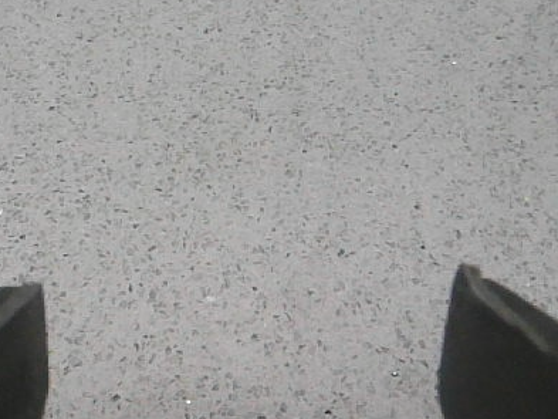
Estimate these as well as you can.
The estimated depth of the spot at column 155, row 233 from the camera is 288mm.
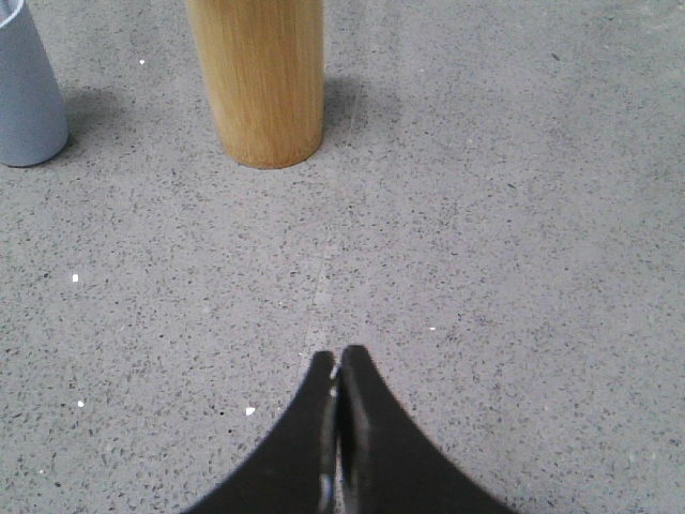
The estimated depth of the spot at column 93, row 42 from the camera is 473mm.
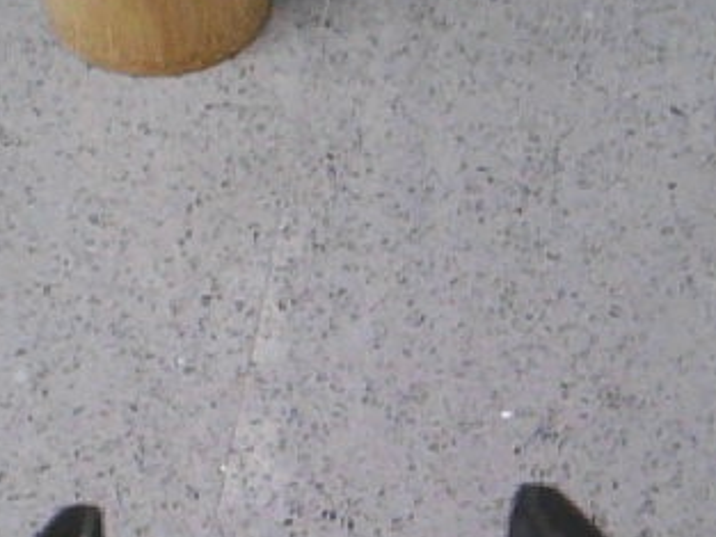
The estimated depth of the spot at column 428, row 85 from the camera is 380mm.
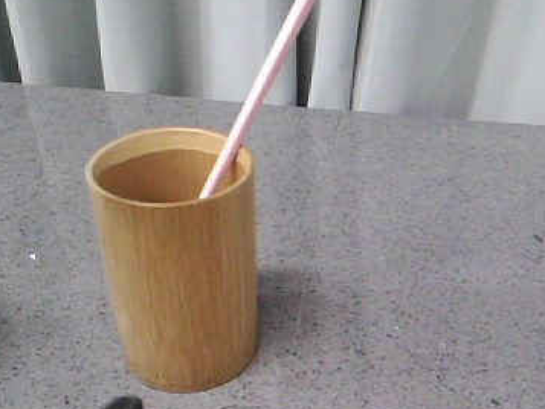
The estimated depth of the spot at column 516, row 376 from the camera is 434mm.
